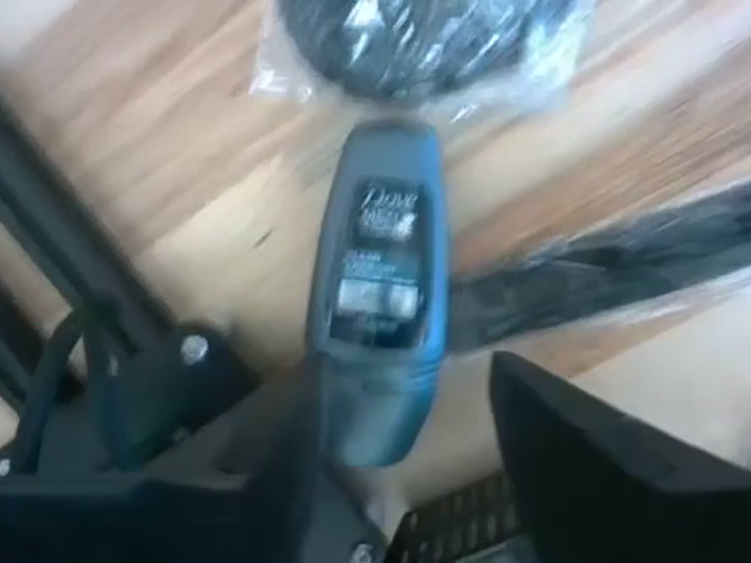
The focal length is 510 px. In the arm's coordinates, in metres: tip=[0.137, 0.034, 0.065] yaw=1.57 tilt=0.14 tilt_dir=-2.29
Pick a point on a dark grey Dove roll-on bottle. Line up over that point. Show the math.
Dark grey Dove roll-on bottle: pixel (379, 290)
Where the gripper would land: (421, 312)
Error right in the picture: about -0.013 m
Error up in the picture: about 0.006 m
Picture right, in the arm's axes = (cos(yaw), sin(yaw)) = (cos(1.57), sin(1.57)) = (0.001, 1.000)
Picture up, in the arm's axes = (-sin(yaw), cos(yaw)) = (-1.000, 0.001)
Move = error right * picture right + error up * picture up = -0.013 * (0.001, 1.000) + 0.006 * (-1.000, 0.001) = (-0.006, -0.013) m
New position = tip + move = (0.137, 0.034) + (-0.006, -0.013) = (0.131, 0.021) m
Length of the move = sqrt((-0.006)^2 + (-0.013)^2) = 0.014 m
Lined up before moving (within 0.02 m)? 0.014 < 0.02, so yes
